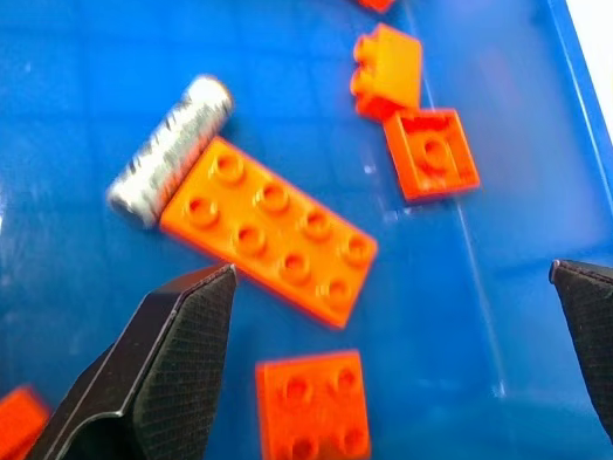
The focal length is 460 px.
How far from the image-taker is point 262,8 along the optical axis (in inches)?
6.96

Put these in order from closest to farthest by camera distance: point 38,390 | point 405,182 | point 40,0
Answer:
point 38,390
point 40,0
point 405,182

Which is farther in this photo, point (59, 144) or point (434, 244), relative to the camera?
point (434, 244)

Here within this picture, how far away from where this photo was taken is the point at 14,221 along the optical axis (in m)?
0.120

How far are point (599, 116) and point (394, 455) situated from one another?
12.3 centimetres

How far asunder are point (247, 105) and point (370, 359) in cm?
9.5

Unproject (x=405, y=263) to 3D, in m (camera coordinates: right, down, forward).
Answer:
(0.037, 0.013, 0.170)

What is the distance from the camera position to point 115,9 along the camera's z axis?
15.0cm

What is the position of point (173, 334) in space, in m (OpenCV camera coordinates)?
(-0.020, 0.015, 0.069)

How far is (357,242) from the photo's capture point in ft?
0.490

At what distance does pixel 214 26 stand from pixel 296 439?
5.42 inches

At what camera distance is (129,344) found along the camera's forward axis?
0.220 ft

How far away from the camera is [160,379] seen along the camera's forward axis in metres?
0.064

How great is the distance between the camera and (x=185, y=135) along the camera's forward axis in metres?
0.133

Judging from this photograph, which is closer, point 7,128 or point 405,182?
point 7,128

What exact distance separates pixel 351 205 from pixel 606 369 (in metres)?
0.101

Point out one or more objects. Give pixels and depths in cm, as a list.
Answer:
- battery (169, 150): 13.0 cm
- long orange toy brick (269, 231): 13.8 cm

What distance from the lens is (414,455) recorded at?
0.131m
